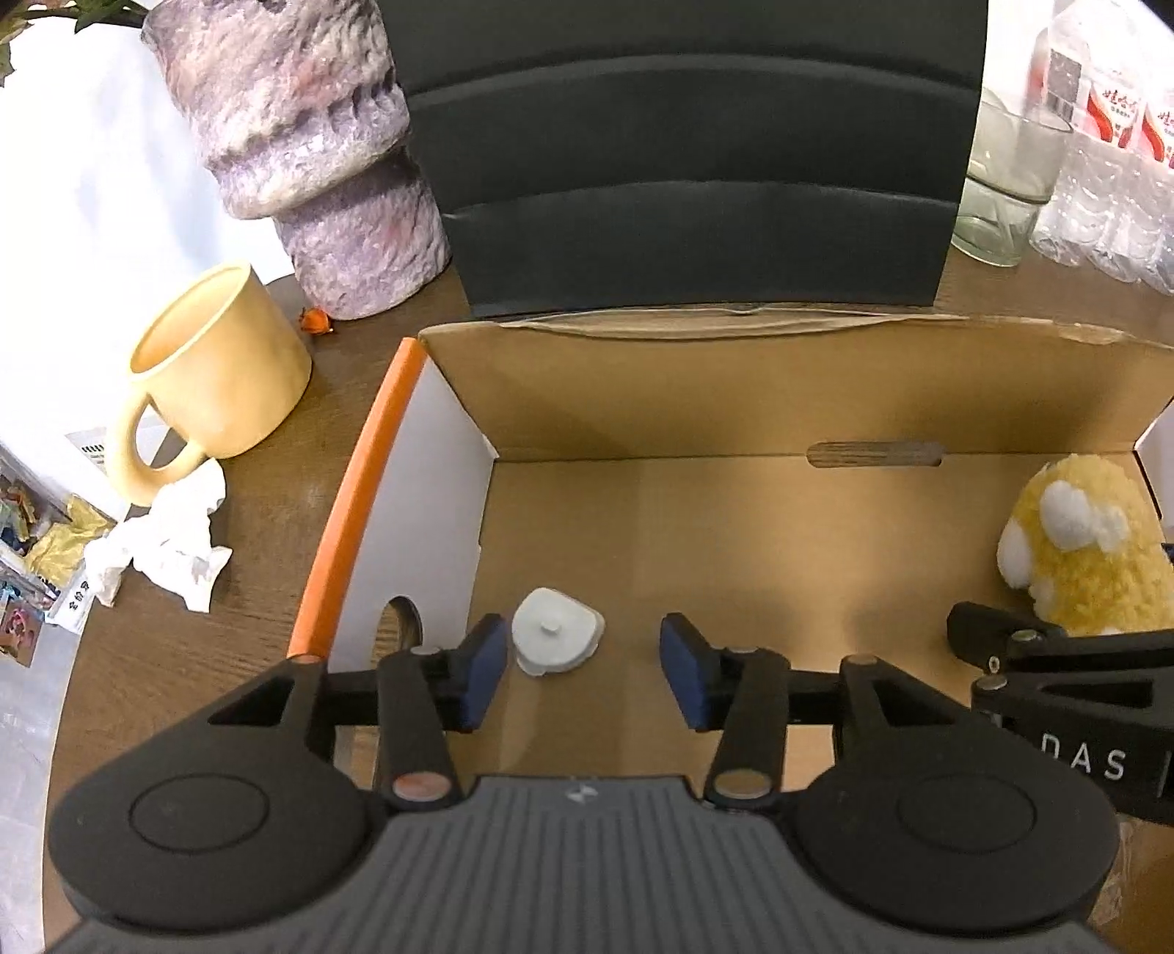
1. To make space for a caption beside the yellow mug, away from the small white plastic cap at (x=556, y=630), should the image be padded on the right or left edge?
left
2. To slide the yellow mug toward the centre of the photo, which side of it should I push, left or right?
left
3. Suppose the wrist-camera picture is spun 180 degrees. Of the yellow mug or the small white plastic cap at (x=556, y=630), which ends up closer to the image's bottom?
the yellow mug
